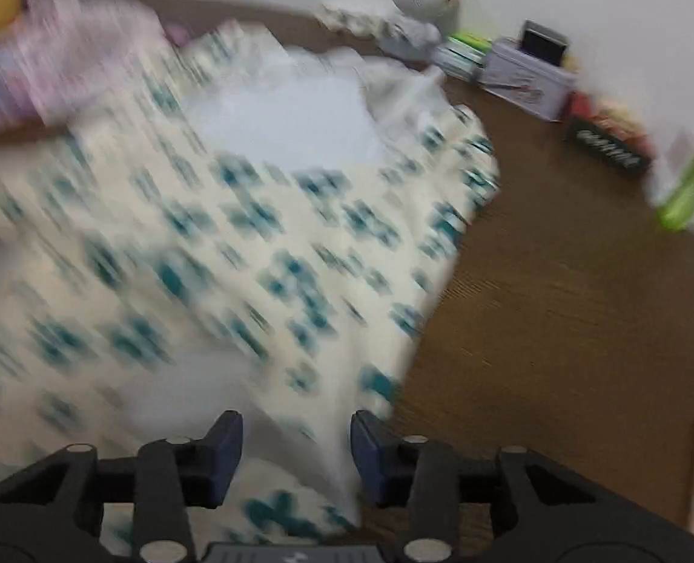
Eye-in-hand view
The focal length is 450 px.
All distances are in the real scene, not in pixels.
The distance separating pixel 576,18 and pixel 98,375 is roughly fifty-nine centimetres.
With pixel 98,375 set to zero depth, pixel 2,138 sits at fourteen centimetres.
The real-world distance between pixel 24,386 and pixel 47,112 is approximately twenty-eight centimetres.
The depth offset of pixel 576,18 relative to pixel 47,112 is ten centimetres.
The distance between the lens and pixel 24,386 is seventeen centimetres.
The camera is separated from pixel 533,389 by twenty-three centimetres.
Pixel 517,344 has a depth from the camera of twenty-six centimetres.
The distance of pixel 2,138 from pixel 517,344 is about forty-six centimetres.
